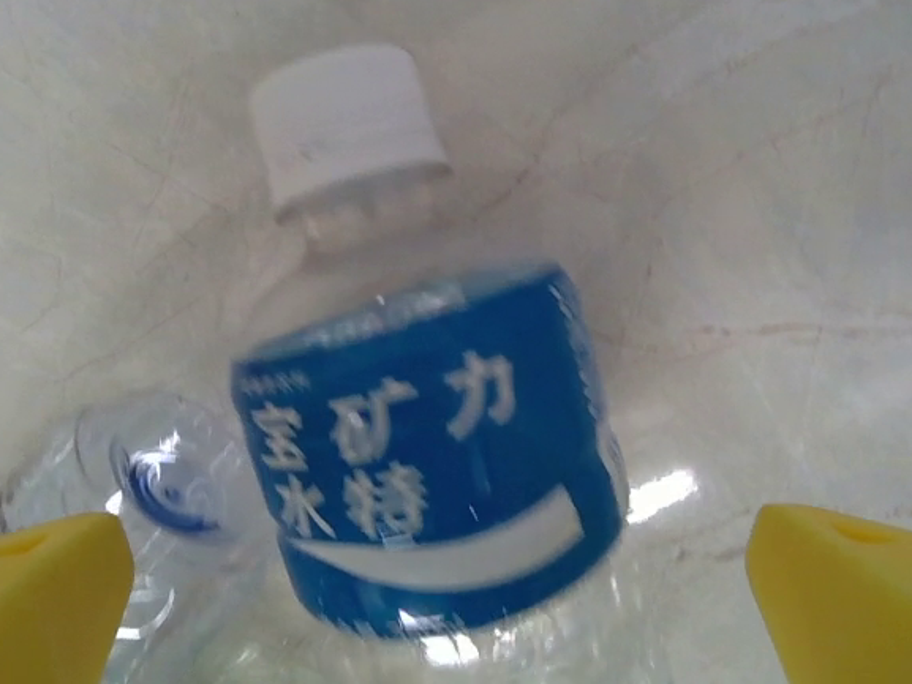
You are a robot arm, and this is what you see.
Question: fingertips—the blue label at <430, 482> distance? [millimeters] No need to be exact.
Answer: 9

